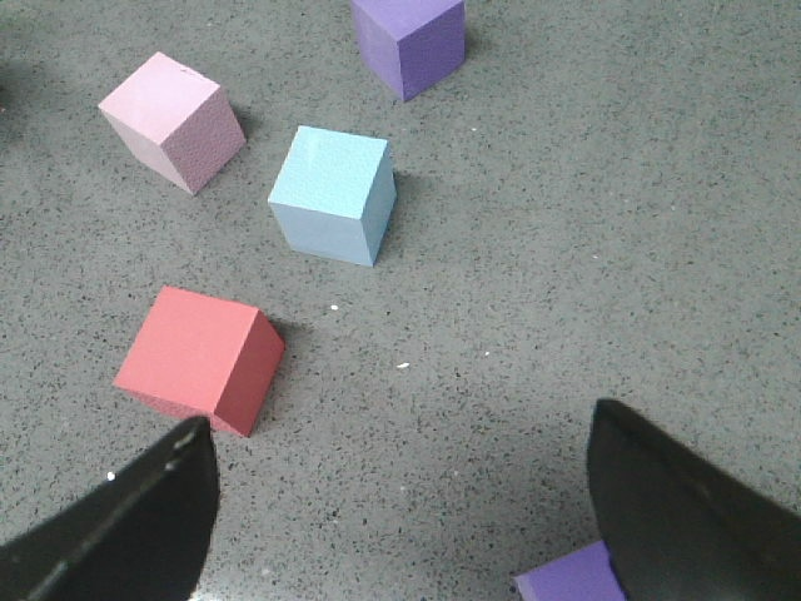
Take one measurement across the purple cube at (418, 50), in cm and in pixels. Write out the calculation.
Actual size ≈ 8.0 cm
Endpoints: (361, 50), (464, 50)
Size in the image = 464 - 361 = 103 px
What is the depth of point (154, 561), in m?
0.089
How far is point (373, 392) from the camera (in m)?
0.379
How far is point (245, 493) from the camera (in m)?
0.359
